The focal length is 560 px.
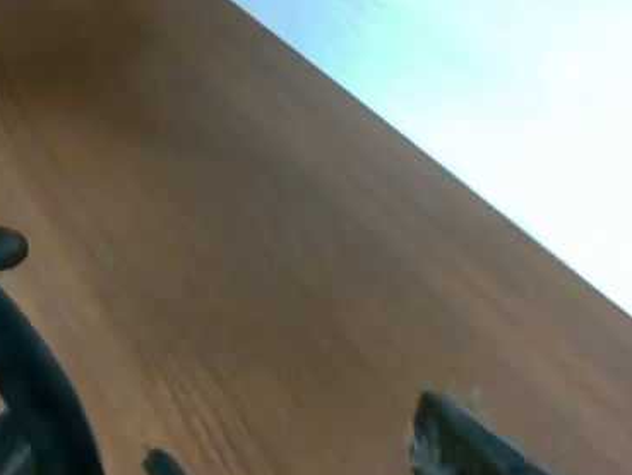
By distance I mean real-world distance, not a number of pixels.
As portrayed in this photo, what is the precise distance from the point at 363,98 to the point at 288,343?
388 mm

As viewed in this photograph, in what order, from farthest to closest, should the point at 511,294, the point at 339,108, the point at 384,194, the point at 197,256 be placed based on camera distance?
the point at 339,108 → the point at 384,194 → the point at 511,294 → the point at 197,256

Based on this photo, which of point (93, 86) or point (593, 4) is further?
point (93, 86)

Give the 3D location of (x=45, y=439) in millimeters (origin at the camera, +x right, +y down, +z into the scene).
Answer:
(-32, 24, 63)

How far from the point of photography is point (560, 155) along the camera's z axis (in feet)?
1.884

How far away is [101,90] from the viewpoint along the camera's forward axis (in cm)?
67.8

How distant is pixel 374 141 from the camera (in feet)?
2.304

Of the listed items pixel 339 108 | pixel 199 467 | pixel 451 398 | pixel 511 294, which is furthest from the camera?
pixel 339 108

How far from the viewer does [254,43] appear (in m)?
0.808

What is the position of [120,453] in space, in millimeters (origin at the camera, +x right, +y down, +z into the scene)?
(-146, 161, 403)

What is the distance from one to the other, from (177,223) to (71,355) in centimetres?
17.2

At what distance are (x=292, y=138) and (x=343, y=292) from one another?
0.230 metres

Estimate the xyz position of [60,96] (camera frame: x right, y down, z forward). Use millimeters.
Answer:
(-319, -176, 657)

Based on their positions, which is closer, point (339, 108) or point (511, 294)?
point (511, 294)

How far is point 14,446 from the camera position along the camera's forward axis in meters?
0.069

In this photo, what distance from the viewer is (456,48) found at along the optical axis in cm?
61.3

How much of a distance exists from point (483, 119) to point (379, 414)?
0.338 meters

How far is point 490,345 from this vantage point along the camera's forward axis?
53.3 cm

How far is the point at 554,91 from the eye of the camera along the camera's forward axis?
552mm

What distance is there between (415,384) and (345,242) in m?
0.160

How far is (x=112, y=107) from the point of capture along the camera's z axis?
659 mm

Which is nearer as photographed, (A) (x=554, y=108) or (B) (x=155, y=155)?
(A) (x=554, y=108)

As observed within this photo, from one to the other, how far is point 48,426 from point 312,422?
409mm
